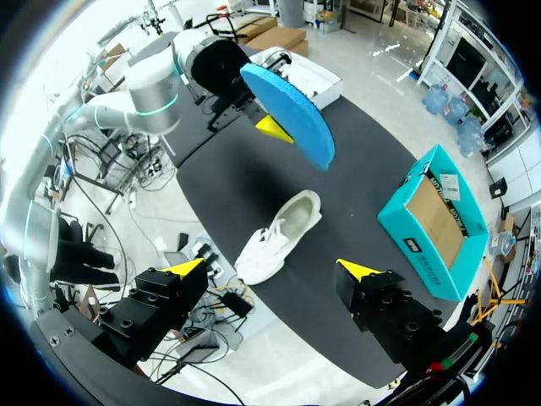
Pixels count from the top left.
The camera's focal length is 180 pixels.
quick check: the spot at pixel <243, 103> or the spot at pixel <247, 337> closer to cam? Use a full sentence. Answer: Out of the spot at pixel <243, 103> and the spot at pixel <247, 337>, closest to the camera is the spot at pixel <243, 103>.
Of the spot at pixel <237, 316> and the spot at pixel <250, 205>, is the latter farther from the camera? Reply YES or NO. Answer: NO.
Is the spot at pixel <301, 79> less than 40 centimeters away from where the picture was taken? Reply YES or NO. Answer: NO.
